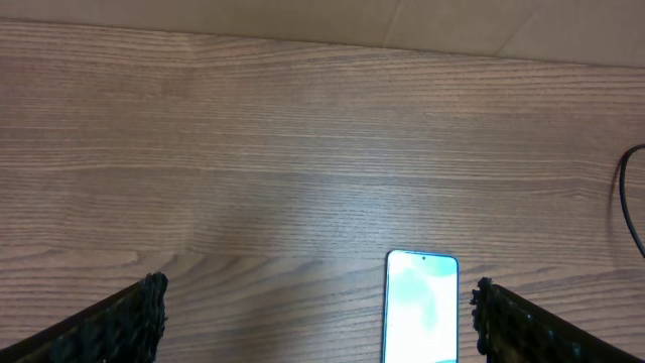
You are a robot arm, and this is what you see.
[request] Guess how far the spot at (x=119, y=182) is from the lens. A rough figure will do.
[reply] 34 centimetres
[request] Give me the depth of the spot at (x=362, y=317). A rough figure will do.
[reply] 33 centimetres
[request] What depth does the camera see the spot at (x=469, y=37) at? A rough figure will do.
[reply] 38 centimetres
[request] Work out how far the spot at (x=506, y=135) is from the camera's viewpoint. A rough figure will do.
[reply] 39 centimetres
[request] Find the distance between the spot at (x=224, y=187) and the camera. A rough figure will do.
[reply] 35 centimetres
